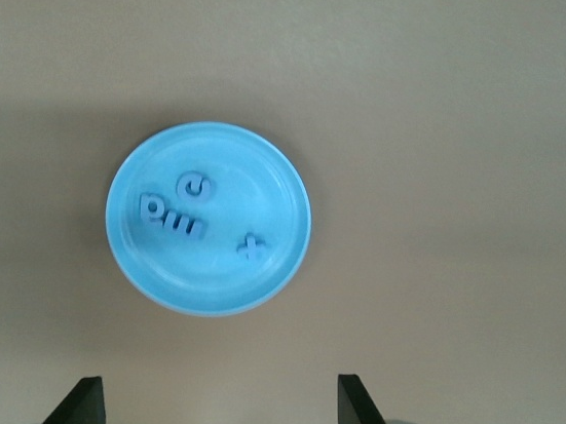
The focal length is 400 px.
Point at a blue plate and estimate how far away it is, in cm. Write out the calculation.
Location: (209, 209)
Endpoints: (106, 219), (310, 219)
Size in pixels = 310 - 106 = 204 px
Physical size ≈ 19.6 cm
Distance from the camera = focal length · physical size / size in pixels = 400 · 19.6 / 204 = 38.4 cm
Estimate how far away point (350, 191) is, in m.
0.402
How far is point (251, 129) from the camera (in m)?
0.375
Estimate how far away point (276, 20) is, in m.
0.342
